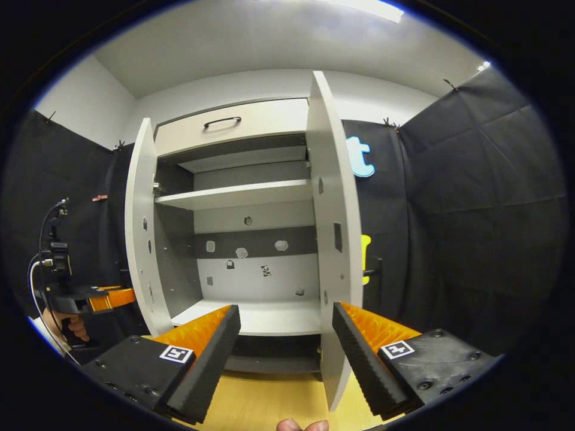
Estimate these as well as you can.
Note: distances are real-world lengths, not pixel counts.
[request] Give me the direct distance from the spot at pixel x=156, y=256 to the spot at pixel x=312, y=97.
[reply] In the real scene, the spot at pixel x=156, y=256 and the spot at pixel x=312, y=97 are separated by 41 centimetres, point to point.
[request] If I'm looking through this camera, how far away is the spot at pixel x=245, y=208?
[reply] The spot at pixel x=245, y=208 lies at roughly 53 centimetres from the camera.
[request] How much larger is the depth of the spot at pixel x=271, y=205 than that of the spot at pixel x=312, y=97?
[reply] The depth gap between the spot at pixel x=312, y=97 and the farther spot at pixel x=271, y=205 is 34 centimetres.
[request] How far into the scene is the spot at pixel x=296, y=97, counting from the camera?
[reply] The camera is separated from the spot at pixel x=296, y=97 by 34 centimetres.
[request] So how far is the spot at pixel x=296, y=97 from the spot at pixel x=245, y=208?
[reply] The spot at pixel x=296, y=97 and the spot at pixel x=245, y=208 sit about 35 centimetres from each other.
[request] what depth is the spot at pixel x=306, y=287 at
[reply] The camera sees the spot at pixel x=306, y=287 at a depth of 50 centimetres.
[request] So which is further, the spot at pixel x=156, y=256 or the spot at pixel x=342, y=224?
[reply] Checking the spot at pixel x=156, y=256 against the spot at pixel x=342, y=224, the farther from the camera turns out to be the spot at pixel x=156, y=256.
[request] How far would I have to move to get from the spot at pixel x=306, y=287 to the spot at pixel x=342, y=224 in a straight line?
[reply] As the crow flies, the spot at pixel x=306, y=287 to the spot at pixel x=342, y=224 is 42 centimetres.
